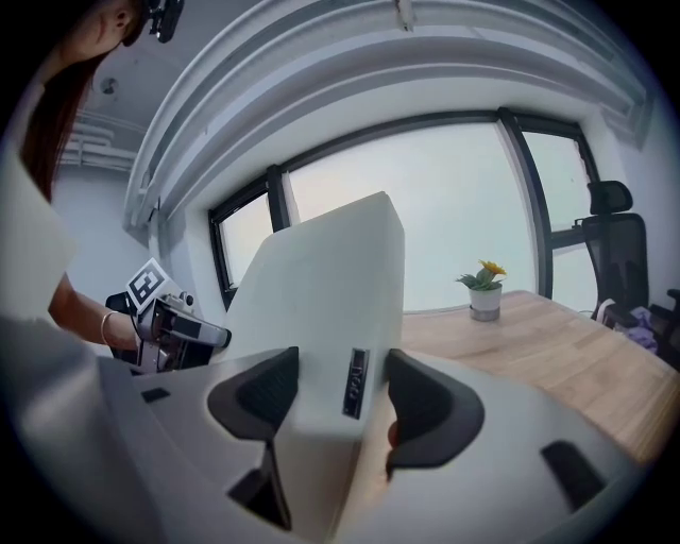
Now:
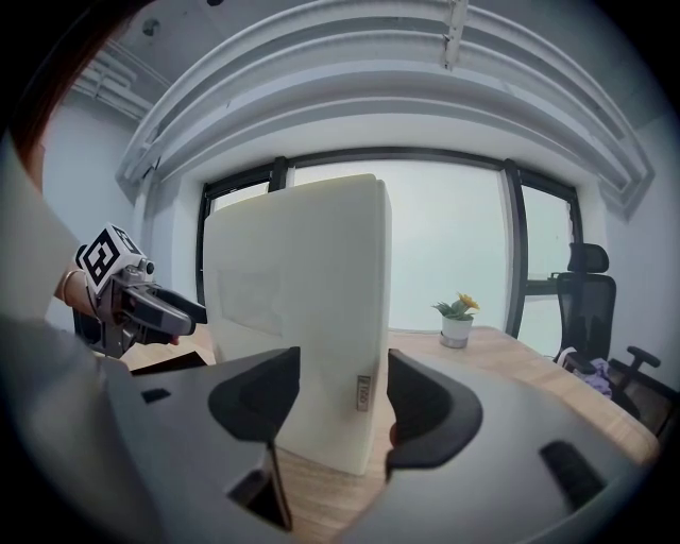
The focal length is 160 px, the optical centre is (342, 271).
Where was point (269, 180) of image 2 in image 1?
[267, 190]
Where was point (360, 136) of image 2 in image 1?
[343, 123]
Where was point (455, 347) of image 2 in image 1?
[487, 320]
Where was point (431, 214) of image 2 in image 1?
[437, 183]
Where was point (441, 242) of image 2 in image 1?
[454, 210]
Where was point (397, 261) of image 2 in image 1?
[413, 240]
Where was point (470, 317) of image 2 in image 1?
[498, 284]
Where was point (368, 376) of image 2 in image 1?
moved
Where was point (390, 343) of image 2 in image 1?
[419, 327]
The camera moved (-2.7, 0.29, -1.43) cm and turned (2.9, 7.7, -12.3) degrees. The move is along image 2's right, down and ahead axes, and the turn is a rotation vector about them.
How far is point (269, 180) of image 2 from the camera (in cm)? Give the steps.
In image 1: (267, 190)
Lens distortion: too large to triangulate
Estimated depth ≈ 109.2 cm
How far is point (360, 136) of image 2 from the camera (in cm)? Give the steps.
In image 1: (343, 123)
Lens distortion: too large to triangulate
Estimated depth ≈ 82.6 cm
